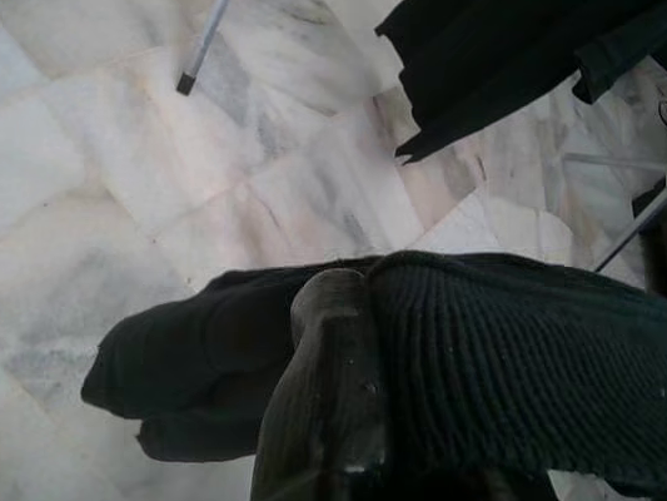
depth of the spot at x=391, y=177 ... 107.9 cm.
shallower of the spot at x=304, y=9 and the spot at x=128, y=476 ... The spot at x=128, y=476.
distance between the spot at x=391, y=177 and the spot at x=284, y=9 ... 41.8 cm.
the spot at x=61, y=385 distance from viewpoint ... 64.8 cm.
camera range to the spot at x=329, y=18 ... 113.2 cm.
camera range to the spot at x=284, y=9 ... 106.0 cm.
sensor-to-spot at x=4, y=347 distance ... 62.6 cm.
